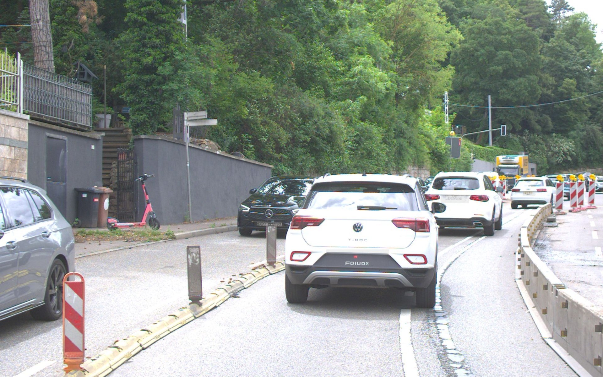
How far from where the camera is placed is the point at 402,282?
1154cm

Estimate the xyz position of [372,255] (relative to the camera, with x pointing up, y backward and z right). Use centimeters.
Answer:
(-76, -1155, 78)

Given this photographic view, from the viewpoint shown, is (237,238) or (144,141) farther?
(144,141)

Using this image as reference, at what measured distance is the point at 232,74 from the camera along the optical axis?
34401 mm

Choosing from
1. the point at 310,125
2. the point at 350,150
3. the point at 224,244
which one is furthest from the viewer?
the point at 350,150

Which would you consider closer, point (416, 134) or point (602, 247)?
point (602, 247)

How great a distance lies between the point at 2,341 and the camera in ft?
31.9

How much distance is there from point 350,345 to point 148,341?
73.7 inches

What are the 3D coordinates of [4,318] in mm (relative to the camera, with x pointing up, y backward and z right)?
(-1161, -9439, -2590)

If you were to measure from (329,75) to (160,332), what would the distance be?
1503 inches

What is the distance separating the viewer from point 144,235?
22.9 metres

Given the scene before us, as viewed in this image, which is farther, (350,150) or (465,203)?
(350,150)

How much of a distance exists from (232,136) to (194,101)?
657 cm

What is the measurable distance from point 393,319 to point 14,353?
4.36 m

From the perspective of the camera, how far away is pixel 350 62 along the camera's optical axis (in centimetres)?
4917

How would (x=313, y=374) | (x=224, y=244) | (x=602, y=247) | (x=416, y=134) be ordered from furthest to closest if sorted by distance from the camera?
(x=416, y=134)
(x=602, y=247)
(x=224, y=244)
(x=313, y=374)

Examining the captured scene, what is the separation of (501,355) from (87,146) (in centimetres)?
1681

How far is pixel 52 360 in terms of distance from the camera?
8789mm

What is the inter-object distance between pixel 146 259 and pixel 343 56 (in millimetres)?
39118

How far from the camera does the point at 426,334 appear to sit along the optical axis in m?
10.7

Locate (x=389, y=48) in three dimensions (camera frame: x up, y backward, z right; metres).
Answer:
(7.27, -58.01, 4.88)

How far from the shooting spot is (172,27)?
2863cm

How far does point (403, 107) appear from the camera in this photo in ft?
208
